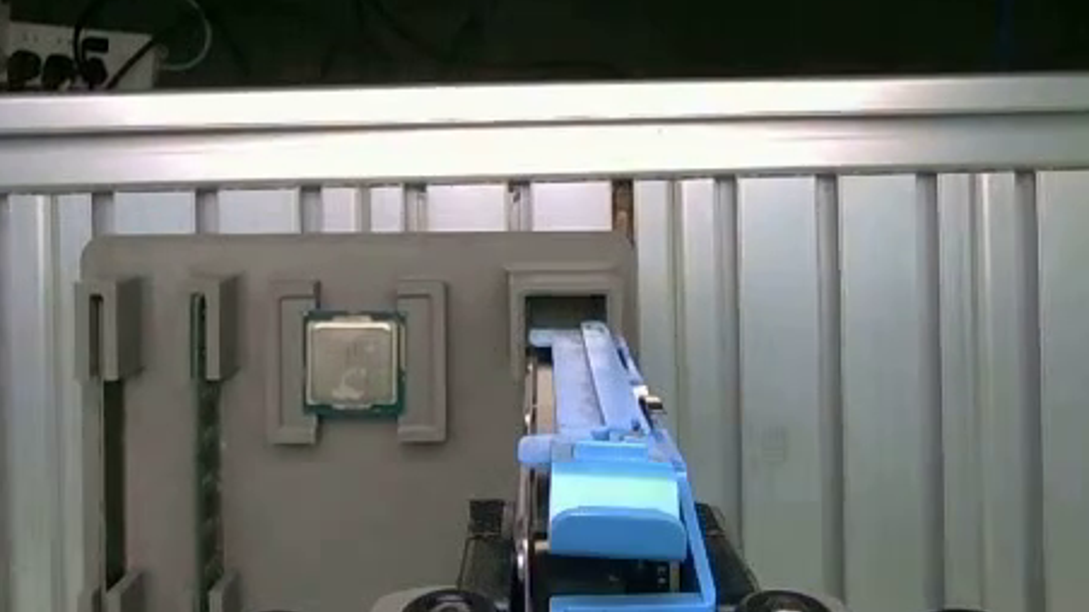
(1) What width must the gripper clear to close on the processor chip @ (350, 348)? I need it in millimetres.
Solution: 34 millimetres
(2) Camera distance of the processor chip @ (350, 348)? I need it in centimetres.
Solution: 34 centimetres
